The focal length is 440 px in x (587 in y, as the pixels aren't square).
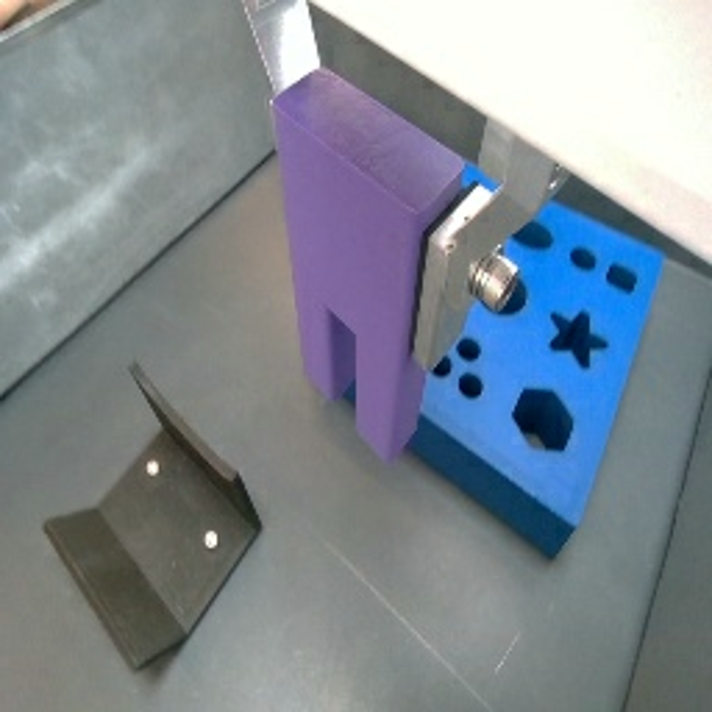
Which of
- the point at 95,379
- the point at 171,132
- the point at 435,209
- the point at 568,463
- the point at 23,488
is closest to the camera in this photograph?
the point at 435,209

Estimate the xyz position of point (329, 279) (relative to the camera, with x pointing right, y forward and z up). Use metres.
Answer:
(-0.006, 0.144, 0.019)

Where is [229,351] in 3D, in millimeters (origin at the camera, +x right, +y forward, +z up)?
(-117, 428, 3)

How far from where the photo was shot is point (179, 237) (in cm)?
50.9

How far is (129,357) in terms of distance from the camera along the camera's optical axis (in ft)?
1.422

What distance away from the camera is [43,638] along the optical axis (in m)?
0.316

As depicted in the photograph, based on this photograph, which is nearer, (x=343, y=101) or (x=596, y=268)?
(x=343, y=101)

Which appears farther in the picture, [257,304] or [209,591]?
[257,304]

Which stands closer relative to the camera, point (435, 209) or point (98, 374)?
point (435, 209)

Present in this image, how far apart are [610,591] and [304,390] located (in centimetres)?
26.6

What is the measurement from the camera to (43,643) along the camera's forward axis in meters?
0.315

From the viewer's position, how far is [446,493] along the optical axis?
1.138 feet

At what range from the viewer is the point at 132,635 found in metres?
0.282

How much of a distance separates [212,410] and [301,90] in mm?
311

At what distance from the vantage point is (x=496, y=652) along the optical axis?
0.962ft

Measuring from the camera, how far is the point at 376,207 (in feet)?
0.353

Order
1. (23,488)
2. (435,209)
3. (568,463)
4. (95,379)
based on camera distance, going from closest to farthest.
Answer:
(435,209), (568,463), (23,488), (95,379)

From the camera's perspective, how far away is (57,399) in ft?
1.364

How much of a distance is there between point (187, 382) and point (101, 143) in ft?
0.768

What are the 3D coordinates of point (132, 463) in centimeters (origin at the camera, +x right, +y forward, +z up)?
(-18.9, 37.9, -7.0)

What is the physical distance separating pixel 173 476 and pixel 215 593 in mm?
85

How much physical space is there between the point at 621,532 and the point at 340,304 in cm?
29.6

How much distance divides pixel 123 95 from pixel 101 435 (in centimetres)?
29.2
